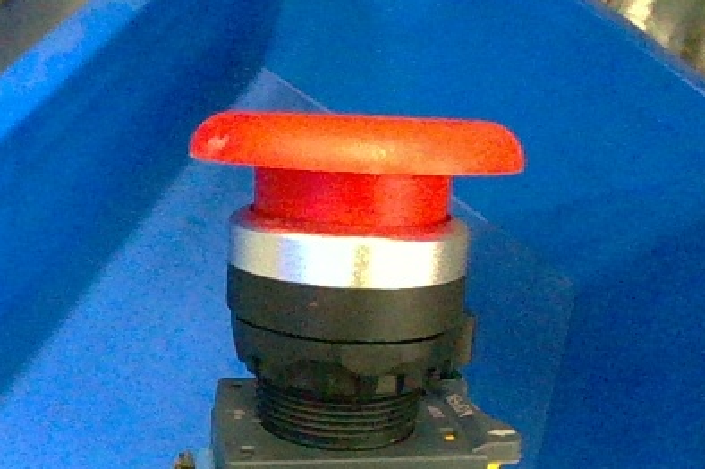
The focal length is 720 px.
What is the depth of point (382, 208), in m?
0.077
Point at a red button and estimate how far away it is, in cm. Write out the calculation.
Pixel: (353, 158)
Edge pixels: (353, 227), (358, 116)
Size in pixels = √((358 - 353)² + (227 - 116)²) = 111 px
Actual size ≈ 1.2 cm
Distance from the camera = focal length · actual size / size in pixels = 720 · 1.2 / 111 = 7.8 cm
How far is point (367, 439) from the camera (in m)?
0.084
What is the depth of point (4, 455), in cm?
33.7
